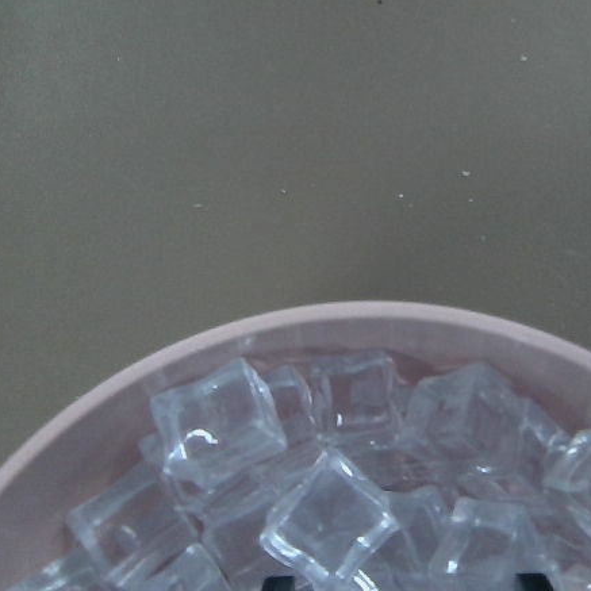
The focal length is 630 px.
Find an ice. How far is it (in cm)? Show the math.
Pixel: (219, 428)
Opposite edges: (166, 449), (273, 401)
Size in pixels = sqrt((273 - 166)**2 + (449 - 401)**2) = 117 px
True size ~ 2.7 cm
Depth = focal length * true size / size in pixels = 630 * 2.7 / 117 = 14.5 cm
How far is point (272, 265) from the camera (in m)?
0.229
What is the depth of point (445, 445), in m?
0.158
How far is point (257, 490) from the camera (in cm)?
15.2
